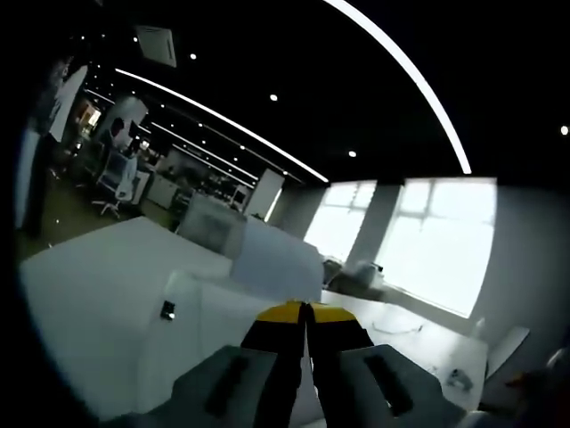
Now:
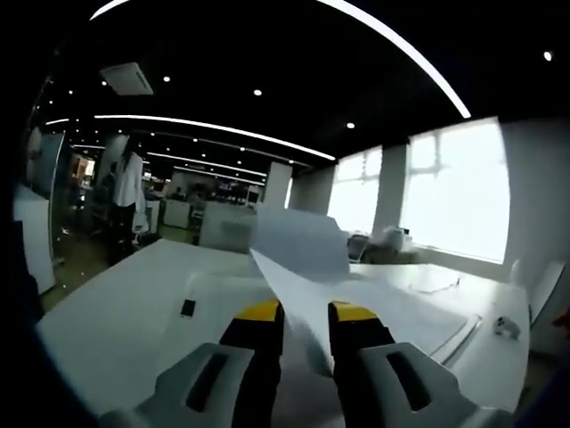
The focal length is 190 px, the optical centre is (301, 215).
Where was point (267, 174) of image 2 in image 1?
[259, 178]
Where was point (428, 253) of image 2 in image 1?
[397, 294]
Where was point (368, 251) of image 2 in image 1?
[337, 279]
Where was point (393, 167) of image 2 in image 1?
[382, 203]
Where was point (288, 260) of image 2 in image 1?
[265, 279]
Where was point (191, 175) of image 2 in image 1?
[187, 158]
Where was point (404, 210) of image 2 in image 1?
[383, 248]
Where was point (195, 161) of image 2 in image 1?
[194, 146]
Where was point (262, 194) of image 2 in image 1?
[248, 197]
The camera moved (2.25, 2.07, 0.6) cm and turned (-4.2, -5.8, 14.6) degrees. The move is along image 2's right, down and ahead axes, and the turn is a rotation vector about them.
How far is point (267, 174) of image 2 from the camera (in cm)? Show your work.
Match in image 1: (259, 178)
Lens distortion: small
Without the rotation = (259, 178) rotated by (4.2, 5.8, -14.6) degrees = (268, 174)
Parallax in x = 268 − 267 = 1 px, too small to triangulate
Depth by eye ≈ 575.6 cm
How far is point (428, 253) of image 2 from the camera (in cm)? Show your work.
Match in image 1: (397, 294)
Lens distortion: too large to triangulate
Depth by eye ≈ 212.6 cm
